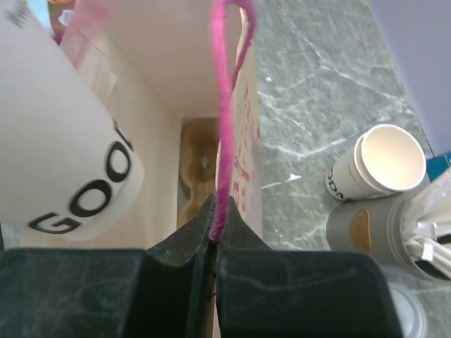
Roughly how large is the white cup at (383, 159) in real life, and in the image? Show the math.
True span ~ 12.8 cm
Opposite edges: (328, 173), (421, 150)
Apparent span = sqrt((421 - 328)**2 + (173 - 150)**2) = 96 px
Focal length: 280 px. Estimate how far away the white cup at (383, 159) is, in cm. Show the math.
Depth = focal length * true span / apparent span = 280 * 12.8 / 96 = 37.3 cm
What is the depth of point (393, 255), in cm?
31.0
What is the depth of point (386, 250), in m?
0.318
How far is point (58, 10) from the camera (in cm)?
39.2
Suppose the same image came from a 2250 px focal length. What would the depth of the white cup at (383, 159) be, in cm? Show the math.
Depth = focal length * true span / apparent span = 2250 * 12.8 / 96 = 300.0 cm
